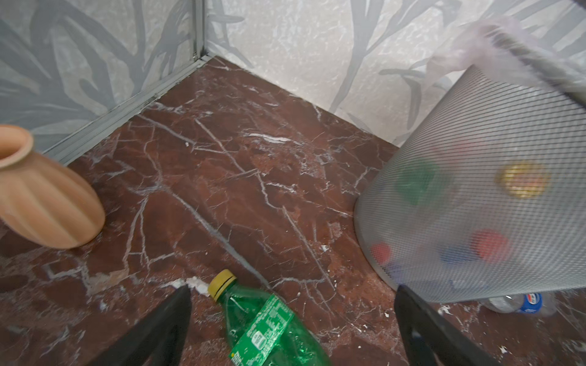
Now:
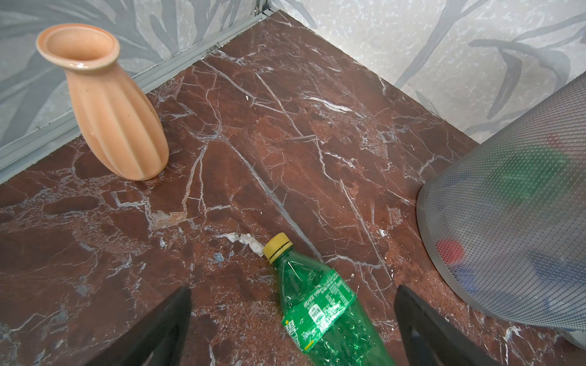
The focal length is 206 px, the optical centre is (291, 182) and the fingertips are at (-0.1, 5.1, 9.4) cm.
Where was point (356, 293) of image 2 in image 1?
[299, 310]
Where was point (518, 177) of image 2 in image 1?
[411, 184]
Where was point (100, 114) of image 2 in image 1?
[18, 200]
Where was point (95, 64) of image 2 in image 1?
[7, 162]
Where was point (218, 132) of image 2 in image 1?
[158, 182]
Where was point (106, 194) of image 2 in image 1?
[37, 268]
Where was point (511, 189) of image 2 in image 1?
[409, 194]
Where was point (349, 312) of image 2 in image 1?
[288, 330]
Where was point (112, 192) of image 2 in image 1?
[43, 265]
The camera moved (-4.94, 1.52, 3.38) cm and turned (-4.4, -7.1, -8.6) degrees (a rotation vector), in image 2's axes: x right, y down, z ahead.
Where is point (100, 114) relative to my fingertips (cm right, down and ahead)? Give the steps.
Same point in image 1: (18, 200)
Lens distortion: small, but non-square pixels can throw off triangulation
Depth ≈ 14.8 cm
Right of the camera ≈ -13.8 cm
Down from the camera ≈ -4.6 cm
From the fingertips = (right, down, depth) - fingertips = (-13.8, -4.6, 14.8) - (-0.1, 5.1, 9.4) = (-13.7, -9.7, 5.4) cm
Between the fingers? no
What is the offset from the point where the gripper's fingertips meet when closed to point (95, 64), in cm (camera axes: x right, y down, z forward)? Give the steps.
Same point in image 1: (7, 162)
Lens distortion: small, but non-square pixels can throw off triangulation
Depth ≈ 12.6 cm
Right of the camera ≈ -12.1 cm
Down from the camera ≈ -6.8 cm
From the fingertips = (right, down, depth) - fingertips = (-12.1, -6.8, 12.6) - (-0.1, 5.1, 9.4) = (-12.0, -11.9, 3.2) cm
Between the fingers? no
